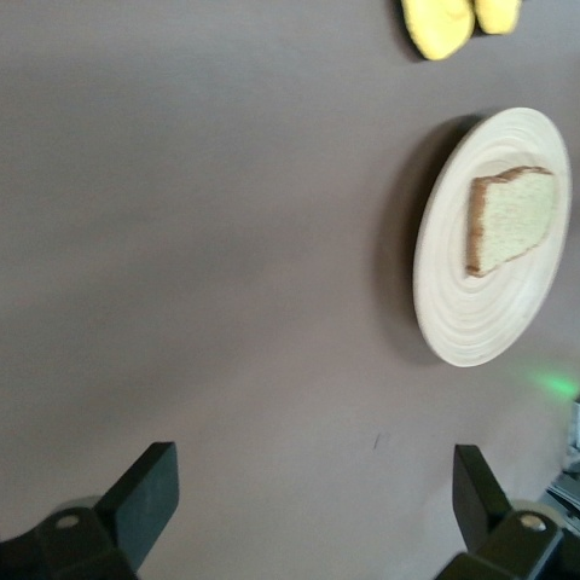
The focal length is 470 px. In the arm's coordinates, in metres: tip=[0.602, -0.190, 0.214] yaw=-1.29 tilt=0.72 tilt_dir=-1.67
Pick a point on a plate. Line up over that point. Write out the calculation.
Plate: pixel (474, 314)
Spot straight below the gripper: (131, 308)
Offset right in the image ~ 0.386 m
Offset up in the image ~ -0.104 m
Image right, in the arm's axes = (cos(yaw), sin(yaw)) = (cos(-1.29), sin(-1.29)) = (0.277, -0.961)
Image up, in the arm's axes = (-sin(yaw), cos(yaw)) = (0.961, 0.277)
Move = offset right * image right + offset up * image up = 0.386 * (0.277, -0.961) + (-0.104) * (0.961, 0.277) = (0.007, -0.400) m
Target = tip + move = (0.602, -0.190) + (0.007, -0.400) = (0.609, -0.590) m
Distance to move = sqrt(0.007**2 + (-0.400)**2) = 0.400 m
Lined up already (within 0.02 m)? 0.400 >= 0.02, so no
